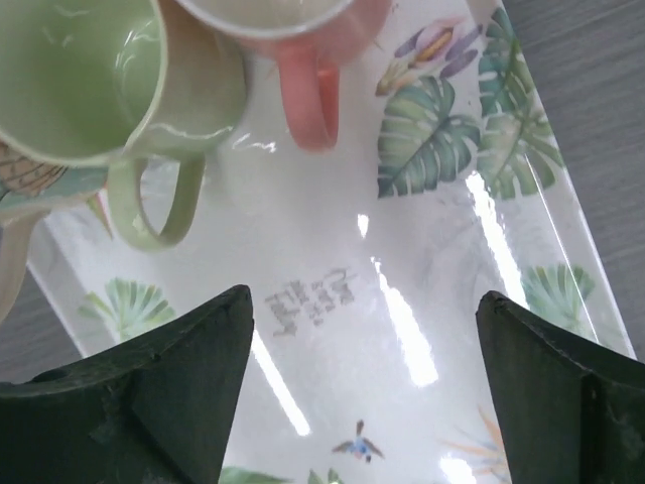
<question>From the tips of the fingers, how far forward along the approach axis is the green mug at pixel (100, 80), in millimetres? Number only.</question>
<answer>131</answer>
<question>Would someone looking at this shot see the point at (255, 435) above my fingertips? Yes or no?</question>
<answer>no</answer>
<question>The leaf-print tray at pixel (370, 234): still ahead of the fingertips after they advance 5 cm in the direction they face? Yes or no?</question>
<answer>yes</answer>
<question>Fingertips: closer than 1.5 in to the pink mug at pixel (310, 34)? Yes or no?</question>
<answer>no</answer>
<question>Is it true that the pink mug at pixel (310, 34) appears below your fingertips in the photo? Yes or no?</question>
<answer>no</answer>
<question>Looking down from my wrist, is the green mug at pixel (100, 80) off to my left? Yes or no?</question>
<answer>yes</answer>
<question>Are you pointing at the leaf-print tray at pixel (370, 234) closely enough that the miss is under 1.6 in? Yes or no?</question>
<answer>no</answer>
